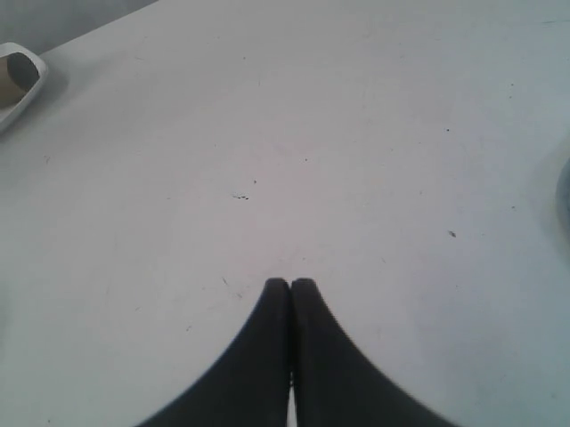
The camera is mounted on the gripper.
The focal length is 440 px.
the surface at 88,34 camera distance:
638 millimetres
the surface at 260,279–the surface at 88,34 distance:
536 millimetres
farther from camera (the surface at 488,212 vs the surface at 520,84):
The surface at 520,84
the surface at 183,140 distance from lens:
395 millimetres
the surface at 95,306 z distance from camera:
301 millimetres
lens-to-surface at 260,279 distance:
270 millimetres
the surface at 207,256 z-depth:
296 millimetres
